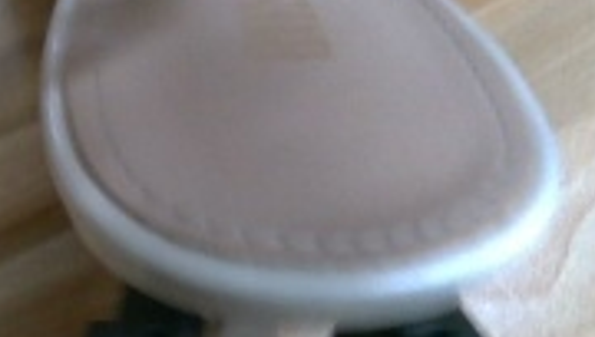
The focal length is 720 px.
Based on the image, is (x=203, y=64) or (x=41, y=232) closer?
(x=203, y=64)

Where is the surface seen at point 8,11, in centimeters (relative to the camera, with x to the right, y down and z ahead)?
(-6.7, -3.7, 16.3)

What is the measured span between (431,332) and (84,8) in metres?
0.078

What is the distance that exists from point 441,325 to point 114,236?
0.039m

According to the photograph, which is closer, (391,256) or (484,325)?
(391,256)

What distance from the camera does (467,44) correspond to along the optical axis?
0.380ft

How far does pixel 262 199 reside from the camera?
0.286 feet

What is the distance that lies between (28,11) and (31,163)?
4.6cm

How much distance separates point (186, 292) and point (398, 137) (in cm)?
3.6

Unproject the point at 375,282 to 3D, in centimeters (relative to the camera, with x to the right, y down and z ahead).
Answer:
(0.8, 1.3, 8.1)

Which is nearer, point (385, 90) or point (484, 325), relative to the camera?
point (385, 90)

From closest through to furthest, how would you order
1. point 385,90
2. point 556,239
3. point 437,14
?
1. point 385,90
2. point 437,14
3. point 556,239

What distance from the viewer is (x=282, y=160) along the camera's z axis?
92 mm

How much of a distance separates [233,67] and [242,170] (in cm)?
2.1

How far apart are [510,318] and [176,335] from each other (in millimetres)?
80

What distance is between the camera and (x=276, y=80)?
0.103 metres

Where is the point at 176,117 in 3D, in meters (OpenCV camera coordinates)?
(-0.016, -0.007, 0.096)

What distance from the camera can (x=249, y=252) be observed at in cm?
8.1

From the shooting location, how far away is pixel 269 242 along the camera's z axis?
0.082 metres

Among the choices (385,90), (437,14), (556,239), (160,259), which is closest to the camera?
(160,259)

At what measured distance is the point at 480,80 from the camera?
107 mm

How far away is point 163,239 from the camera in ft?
0.266

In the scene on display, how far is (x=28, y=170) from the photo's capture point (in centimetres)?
13.4
